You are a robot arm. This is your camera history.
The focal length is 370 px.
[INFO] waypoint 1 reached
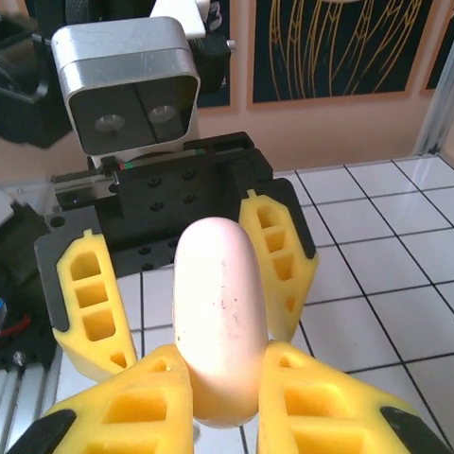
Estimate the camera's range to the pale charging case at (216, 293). Close to 3.3 inches.
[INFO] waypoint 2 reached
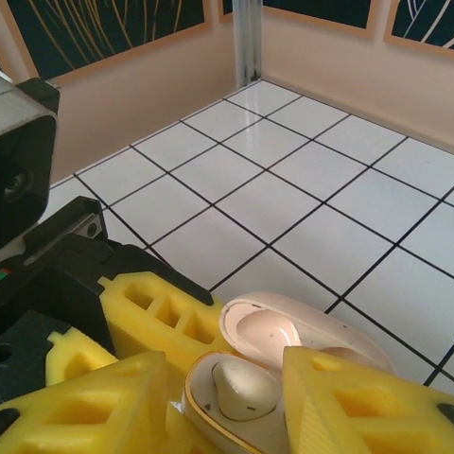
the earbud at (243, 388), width Close to 0.6 inches.
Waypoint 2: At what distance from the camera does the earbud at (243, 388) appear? I'd estimate 3.9 inches.
